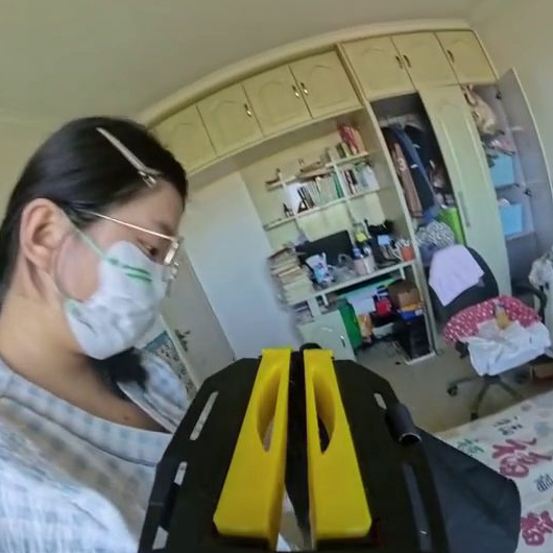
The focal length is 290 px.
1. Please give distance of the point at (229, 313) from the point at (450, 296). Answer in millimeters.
roughly 1891 millimeters
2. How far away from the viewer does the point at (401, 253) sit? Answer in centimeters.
roughly 216.1 centimeters
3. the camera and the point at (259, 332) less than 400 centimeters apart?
yep
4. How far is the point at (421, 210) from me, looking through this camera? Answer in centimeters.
roughly 203.2 centimeters
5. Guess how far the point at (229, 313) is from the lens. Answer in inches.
roughly 107.0 inches
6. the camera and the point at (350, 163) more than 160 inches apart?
nope
